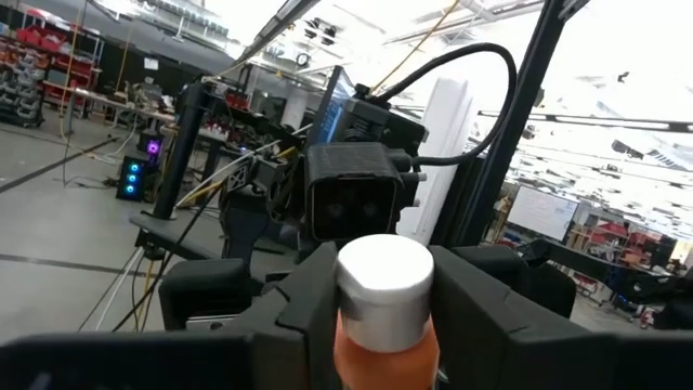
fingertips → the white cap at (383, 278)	2 cm
